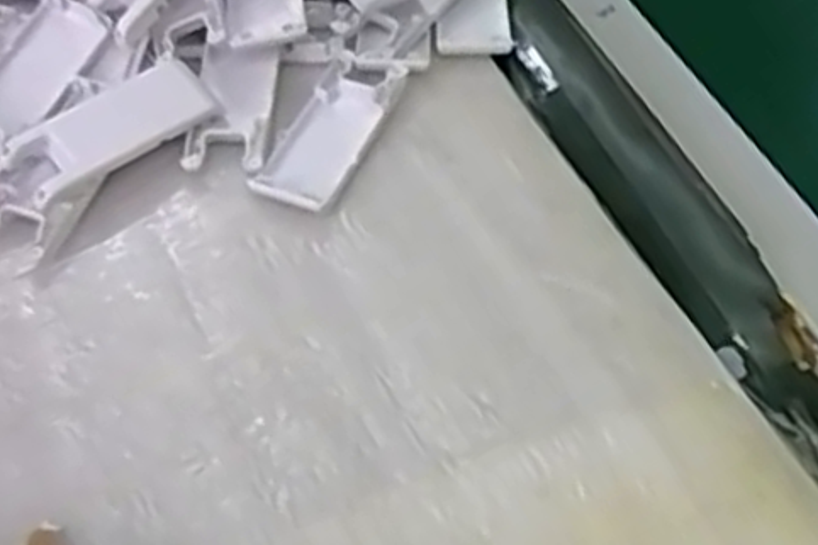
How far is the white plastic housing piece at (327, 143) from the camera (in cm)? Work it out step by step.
Edge pixels: (391, 63), (289, 205)
Real span: about 8.5 cm
Span in the image = sqrt((391 - 289)^2 + (205 - 63)^2) = 175 px
Focal length: about 1130 px
Distance = focal length * real span / span in the image = 1130 * 8.5 / 175 = 54.9 cm
